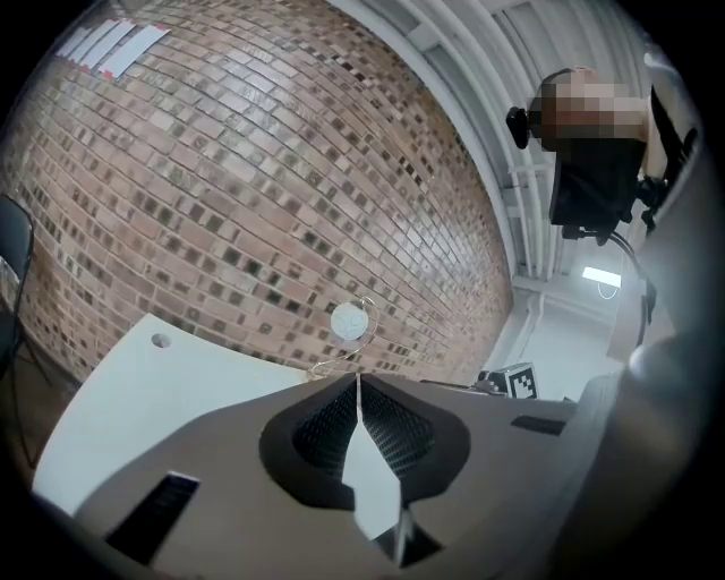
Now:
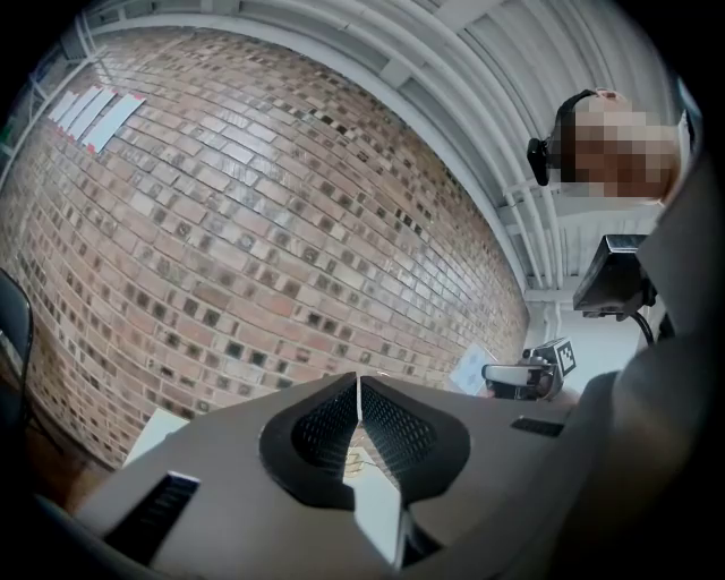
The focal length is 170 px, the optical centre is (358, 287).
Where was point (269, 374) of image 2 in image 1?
[261, 284]
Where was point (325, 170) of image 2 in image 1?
[339, 108]
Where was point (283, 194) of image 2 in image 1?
[297, 122]
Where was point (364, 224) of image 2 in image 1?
[367, 162]
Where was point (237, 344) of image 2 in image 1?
[235, 251]
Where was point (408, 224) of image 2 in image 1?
[409, 173]
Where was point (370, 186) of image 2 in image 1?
[379, 130]
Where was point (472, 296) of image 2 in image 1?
[461, 259]
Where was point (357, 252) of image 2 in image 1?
[357, 185]
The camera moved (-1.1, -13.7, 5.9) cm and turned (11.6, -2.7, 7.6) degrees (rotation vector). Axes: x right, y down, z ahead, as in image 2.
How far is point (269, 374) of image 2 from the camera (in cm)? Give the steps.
Match in image 1: (261, 284)
Lens distortion: too large to triangulate
Depth ~ 47.9 cm
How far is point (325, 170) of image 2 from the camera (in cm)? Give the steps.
Match in image 1: (339, 108)
Lens distortion: too large to triangulate
Depth ~ 55.0 cm
